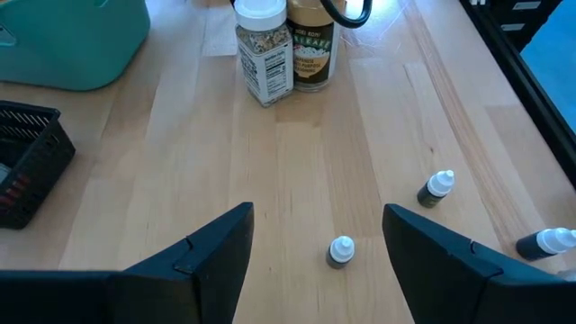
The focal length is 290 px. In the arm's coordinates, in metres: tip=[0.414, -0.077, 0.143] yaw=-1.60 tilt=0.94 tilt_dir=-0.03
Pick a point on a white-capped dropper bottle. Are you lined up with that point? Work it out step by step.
White-capped dropper bottle: at (340, 250)
Going straight down, the gripper lands at: (303, 291)
Gap right in the image ≈ 0.026 m
Gap up in the image ≈ 0.021 m
Image right, in the arm's axes = (cos(yaw), sin(yaw)) = (cos(-1.60), sin(-1.60)) = (-0.029, -1.000)
Image up, in the arm's axes = (-sin(yaw), cos(yaw)) = (1.000, -0.029)
Move = gap right × image right + gap up × image up = 0.026 × (-0.029, -1.000) + 0.021 × (1.000, -0.029) = (0.020, -0.027) m
New position = tip + move = (0.414, -0.077) + (0.020, -0.027) = (0.434, -0.104) m
Length of the move = √(0.020² + (-0.027)²) = 0.034 m
Lined up (within 0.02 m)? 0.034 ≥ 0.02, so no
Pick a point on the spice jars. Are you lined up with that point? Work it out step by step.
Spice jars: at (262, 49)
Going straight down, the gripper lands at: (303, 291)
Gap right in the image ≈ -0.037 m
Gap up in the image ≈ 0.189 m
Image right, in the arm's axes = (cos(yaw), sin(yaw)) = (cos(-1.60), sin(-1.60)) = (-0.029, -1.000)
Image up, in the arm's axes = (-sin(yaw), cos(yaw)) = (1.000, -0.029)
Move = gap right × image right + gap up × image up = -0.037 × (-0.029, -1.000) + 0.189 × (1.000, -0.029) = (0.190, 0.032) m
New position = tip + move = (0.414, -0.077) + (0.190, 0.032) = (0.604, -0.045) m
Length of the move = √(0.190² + 0.032²) = 0.193 m
Lined up (within 0.02 m)? 0.193 ≥ 0.02, so no
